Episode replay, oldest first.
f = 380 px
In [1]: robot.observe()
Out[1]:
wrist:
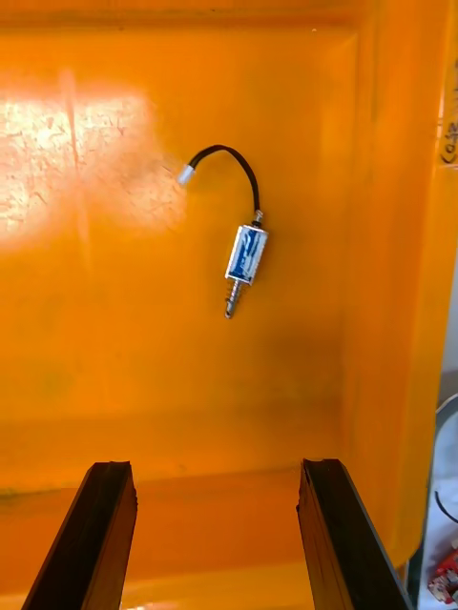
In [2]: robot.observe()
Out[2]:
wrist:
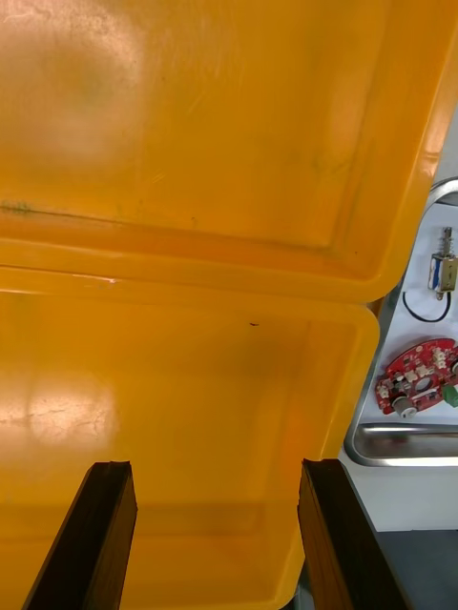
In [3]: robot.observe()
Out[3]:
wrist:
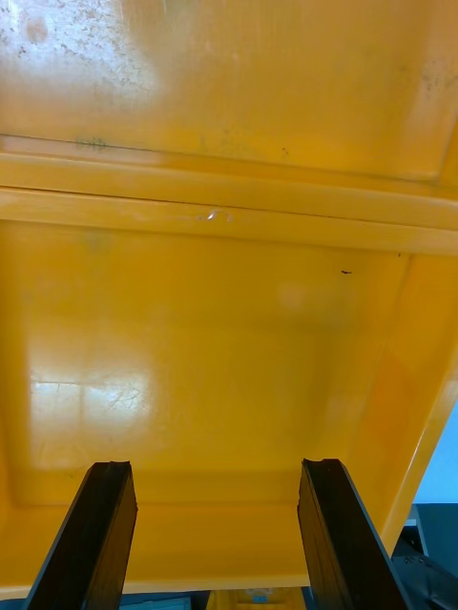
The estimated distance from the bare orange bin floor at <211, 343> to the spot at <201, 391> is 4.5cm.
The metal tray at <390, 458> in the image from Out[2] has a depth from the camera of 34.8cm.
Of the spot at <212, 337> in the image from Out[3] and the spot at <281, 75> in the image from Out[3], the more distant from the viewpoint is the spot at <212, 337> in the image from Out[3].
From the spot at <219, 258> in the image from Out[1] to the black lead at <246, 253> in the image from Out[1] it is 2.1cm.
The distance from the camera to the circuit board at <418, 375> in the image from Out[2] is 33.1cm.
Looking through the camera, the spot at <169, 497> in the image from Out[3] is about 34.7cm away.
